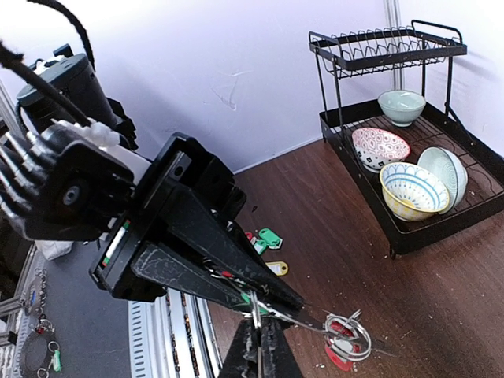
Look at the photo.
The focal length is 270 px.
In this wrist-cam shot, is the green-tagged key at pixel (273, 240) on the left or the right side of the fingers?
right
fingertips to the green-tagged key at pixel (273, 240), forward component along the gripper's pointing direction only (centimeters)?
around 32.0 centimeters
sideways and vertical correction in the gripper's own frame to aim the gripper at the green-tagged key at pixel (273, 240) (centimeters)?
right: 3.0 centimeters, down: 17.9 centimeters
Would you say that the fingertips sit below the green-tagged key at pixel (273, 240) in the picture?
yes
